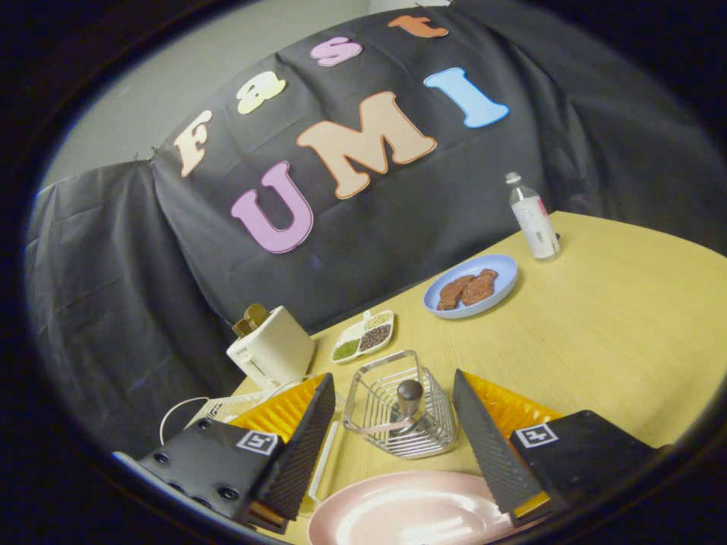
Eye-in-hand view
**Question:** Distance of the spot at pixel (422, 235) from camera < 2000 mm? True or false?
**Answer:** True.

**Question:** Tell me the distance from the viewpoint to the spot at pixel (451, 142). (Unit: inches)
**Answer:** About 23.9 in.

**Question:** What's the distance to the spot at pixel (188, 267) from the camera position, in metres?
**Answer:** About 0.932 m.

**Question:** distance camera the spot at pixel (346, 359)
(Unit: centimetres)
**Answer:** About 45.9 cm.

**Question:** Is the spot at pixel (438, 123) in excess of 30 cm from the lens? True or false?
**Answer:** True.

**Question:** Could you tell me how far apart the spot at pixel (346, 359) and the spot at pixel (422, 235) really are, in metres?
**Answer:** About 0.473 m.

